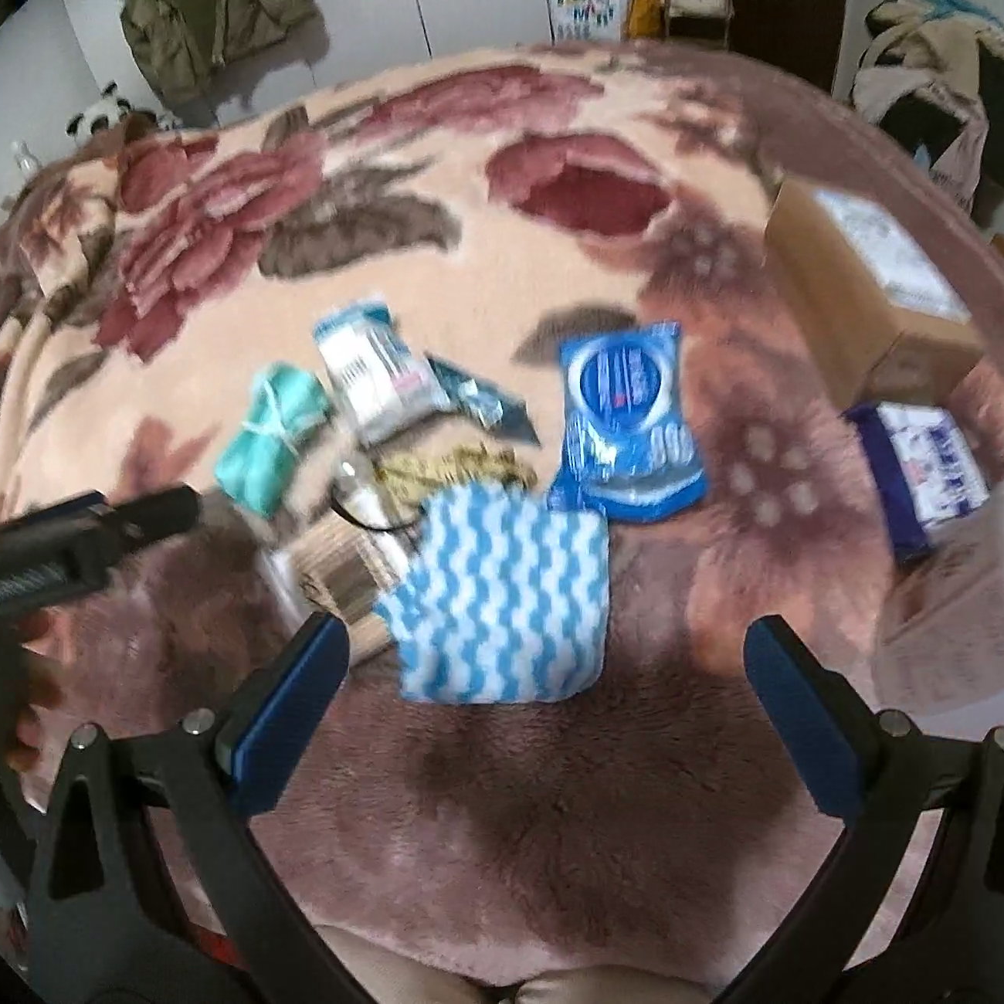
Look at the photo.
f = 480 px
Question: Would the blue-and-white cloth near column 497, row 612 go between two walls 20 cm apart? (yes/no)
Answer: Yes

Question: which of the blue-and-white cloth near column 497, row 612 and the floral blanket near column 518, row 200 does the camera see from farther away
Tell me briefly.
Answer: The floral blanket sits farther back.

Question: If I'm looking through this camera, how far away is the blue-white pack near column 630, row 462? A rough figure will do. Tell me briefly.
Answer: The depth is 21 cm.

